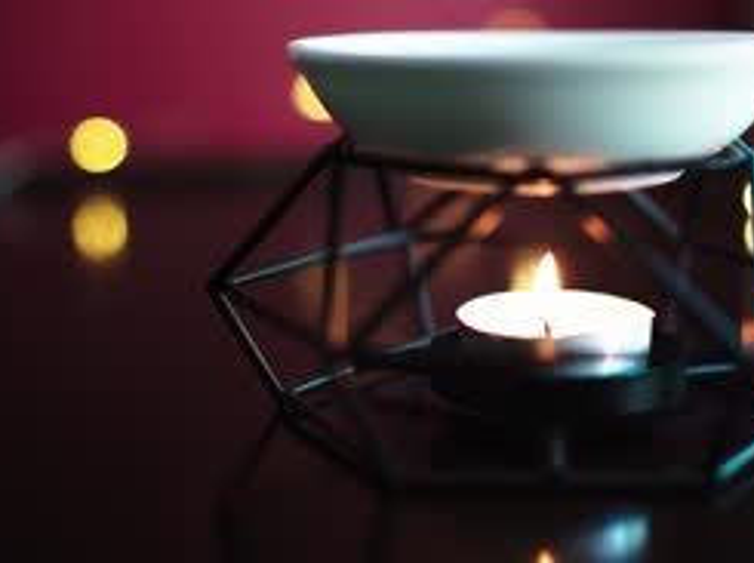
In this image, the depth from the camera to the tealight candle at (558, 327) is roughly 39.8 cm.
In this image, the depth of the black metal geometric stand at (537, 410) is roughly 38.7 cm.
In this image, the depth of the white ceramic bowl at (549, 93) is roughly 34.2 cm.
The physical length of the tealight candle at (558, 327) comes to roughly 3.8 cm.
